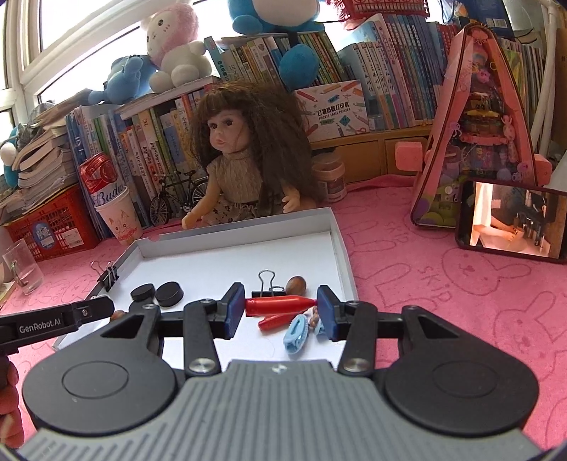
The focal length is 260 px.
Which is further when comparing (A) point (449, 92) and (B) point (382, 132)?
(B) point (382, 132)

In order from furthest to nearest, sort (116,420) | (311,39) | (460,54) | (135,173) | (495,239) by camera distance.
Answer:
(135,173) → (311,39) → (495,239) → (460,54) → (116,420)

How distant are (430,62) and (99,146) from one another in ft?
2.343

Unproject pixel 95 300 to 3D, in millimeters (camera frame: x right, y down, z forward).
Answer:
(-160, 64, 182)

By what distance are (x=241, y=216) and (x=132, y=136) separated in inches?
11.44

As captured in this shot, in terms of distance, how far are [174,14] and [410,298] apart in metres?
0.661

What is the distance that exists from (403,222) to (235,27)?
0.450 metres

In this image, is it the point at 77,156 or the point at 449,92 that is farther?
the point at 77,156

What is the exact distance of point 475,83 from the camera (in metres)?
0.197

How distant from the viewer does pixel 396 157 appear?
326 mm

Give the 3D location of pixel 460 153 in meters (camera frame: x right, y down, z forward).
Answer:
(0.212, -0.085, 0.251)

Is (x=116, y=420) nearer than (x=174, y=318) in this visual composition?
Yes

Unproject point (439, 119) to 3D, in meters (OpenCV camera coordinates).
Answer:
(0.196, -0.130, 0.263)

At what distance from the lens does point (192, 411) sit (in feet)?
0.132

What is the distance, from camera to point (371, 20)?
0.374 metres

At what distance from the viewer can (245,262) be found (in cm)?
32.7

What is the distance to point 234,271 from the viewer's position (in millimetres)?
314

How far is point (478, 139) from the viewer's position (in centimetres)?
23.3

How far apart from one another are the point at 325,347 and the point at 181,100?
0.477 meters

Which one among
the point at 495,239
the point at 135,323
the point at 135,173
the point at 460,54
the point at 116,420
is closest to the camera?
the point at 116,420

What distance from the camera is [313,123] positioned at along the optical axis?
0.436 meters

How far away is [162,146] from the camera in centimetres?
48.2

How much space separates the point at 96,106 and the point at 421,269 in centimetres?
66.5
